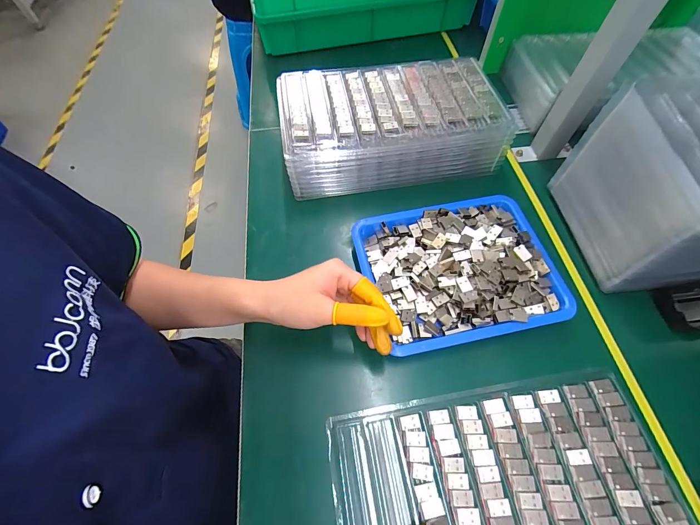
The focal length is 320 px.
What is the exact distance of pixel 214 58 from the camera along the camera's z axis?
228.0 centimetres

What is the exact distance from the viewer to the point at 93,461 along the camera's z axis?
0.179m

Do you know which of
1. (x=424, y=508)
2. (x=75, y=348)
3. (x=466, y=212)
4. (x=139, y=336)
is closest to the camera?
(x=75, y=348)

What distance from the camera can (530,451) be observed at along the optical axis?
294 mm

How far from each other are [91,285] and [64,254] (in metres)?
0.027

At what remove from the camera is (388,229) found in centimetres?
39.8

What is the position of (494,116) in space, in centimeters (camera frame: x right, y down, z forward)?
(18.7, -18.9, 41.6)

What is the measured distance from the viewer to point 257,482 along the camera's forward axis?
0.294 m

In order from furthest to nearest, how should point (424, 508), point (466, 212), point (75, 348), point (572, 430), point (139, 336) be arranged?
point (466, 212) > point (572, 430) > point (424, 508) > point (139, 336) > point (75, 348)

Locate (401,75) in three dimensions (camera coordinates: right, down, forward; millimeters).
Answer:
(73, -265, 455)

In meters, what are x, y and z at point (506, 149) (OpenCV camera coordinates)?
(0.212, -0.153, 0.435)

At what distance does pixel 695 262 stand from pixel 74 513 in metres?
0.521

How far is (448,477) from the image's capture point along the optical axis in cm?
28.5

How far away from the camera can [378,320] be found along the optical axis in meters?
0.277

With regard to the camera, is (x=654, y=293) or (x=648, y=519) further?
(x=654, y=293)

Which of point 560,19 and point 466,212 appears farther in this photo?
point 560,19

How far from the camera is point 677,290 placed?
14.05 inches

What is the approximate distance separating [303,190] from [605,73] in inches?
15.41

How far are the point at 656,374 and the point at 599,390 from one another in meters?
0.110

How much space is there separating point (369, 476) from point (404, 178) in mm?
357

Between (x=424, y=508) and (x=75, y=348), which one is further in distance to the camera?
(x=424, y=508)

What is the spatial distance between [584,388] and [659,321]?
0.445ft

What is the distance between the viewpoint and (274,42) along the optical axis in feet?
2.031
